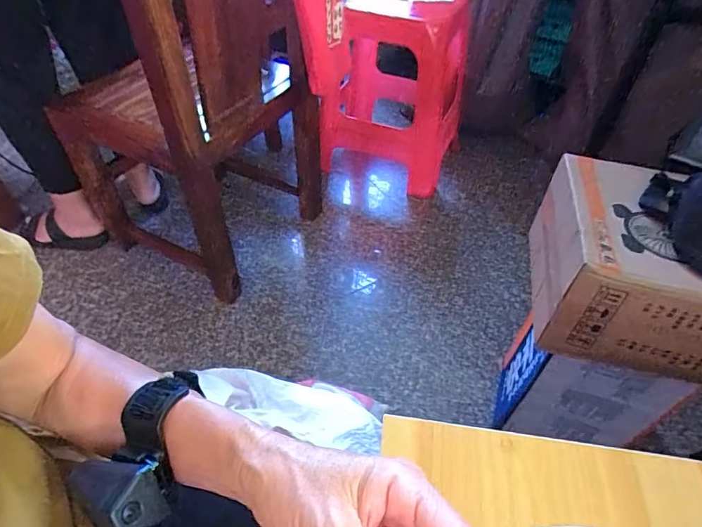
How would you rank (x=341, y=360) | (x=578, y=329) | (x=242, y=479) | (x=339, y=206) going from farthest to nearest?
(x=339, y=206) → (x=341, y=360) → (x=578, y=329) → (x=242, y=479)

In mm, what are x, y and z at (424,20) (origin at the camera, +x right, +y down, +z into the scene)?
(177, -583, 1161)

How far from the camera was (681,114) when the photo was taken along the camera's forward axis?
1.280 metres

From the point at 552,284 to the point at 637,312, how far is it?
0.245 meters

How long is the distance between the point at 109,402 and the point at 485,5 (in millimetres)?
1351

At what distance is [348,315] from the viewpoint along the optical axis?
106.8 centimetres

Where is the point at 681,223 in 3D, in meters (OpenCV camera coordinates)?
(0.424, -0.049, 0.593)

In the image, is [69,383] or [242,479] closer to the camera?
[242,479]

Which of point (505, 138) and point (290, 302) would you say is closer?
point (290, 302)

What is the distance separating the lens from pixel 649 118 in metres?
1.327

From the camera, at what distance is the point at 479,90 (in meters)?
1.446

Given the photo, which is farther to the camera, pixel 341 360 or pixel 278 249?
pixel 278 249

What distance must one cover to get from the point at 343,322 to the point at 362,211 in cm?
42.3

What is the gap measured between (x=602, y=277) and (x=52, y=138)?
1095 millimetres

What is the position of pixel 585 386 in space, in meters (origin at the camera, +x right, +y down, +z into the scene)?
(0.379, 0.201, 0.720)

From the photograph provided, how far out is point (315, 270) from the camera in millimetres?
1168

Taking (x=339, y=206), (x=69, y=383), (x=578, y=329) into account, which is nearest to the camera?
(x=69, y=383)

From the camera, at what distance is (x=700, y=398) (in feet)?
2.082

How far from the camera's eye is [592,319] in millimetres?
557

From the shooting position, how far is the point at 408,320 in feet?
3.498

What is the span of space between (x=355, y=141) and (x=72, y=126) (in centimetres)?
73.8

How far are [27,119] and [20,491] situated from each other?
0.972 m

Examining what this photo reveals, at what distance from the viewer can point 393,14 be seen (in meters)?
1.164
